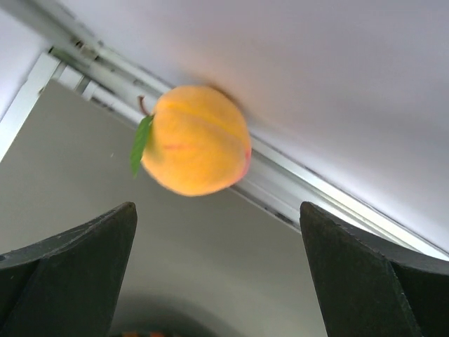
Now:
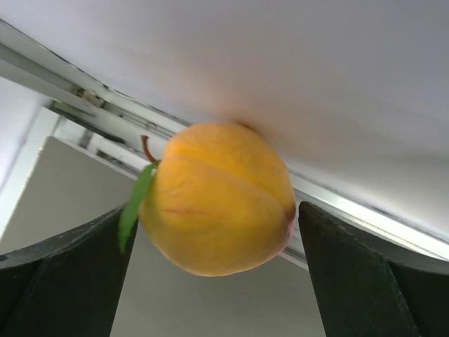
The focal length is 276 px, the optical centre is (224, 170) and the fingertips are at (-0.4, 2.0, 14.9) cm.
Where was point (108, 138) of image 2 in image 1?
[102, 88]
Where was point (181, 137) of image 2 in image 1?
[169, 96]
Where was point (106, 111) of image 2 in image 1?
[100, 64]
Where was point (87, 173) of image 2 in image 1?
[83, 114]
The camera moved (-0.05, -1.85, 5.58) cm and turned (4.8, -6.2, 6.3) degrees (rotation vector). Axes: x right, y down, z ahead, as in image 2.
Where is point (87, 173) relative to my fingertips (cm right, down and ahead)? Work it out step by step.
Same point in image 1: (83, 114)
Lens distortion: small
Without the rotation = (83, 114) rotated by (-4.8, 6.2, -6.3) degrees = (116, 153)
Disparity in x = 116 - 87 = 29 px
Pixels from centre = 116 - 224 = -108 px
Depth = (focal length * move right - pixels from centre * move ahead) / disparity = (276 * (-0.05) - (-108) * 5.58) / 29 = (-13.8 - (-602.64)) / 29 = 588.84 / 29 = 20.3 cm
Right of the camera = (x - centre x) * depth / focal length = (87 - 224) * 20.3 / 276 = -10.1 cm
Down from the camera = (y - centre y) * depth / focal length = (173 - 170) * 20.3 / 276 = 0.2 cm
From the fingertips = (right, down, depth) - fingertips = (-10.1, 0.2, 20.3) - (-0.4, 2.0, 14.9) = (-9.7, -1.8, 5.4) cm
Between the fingers? no
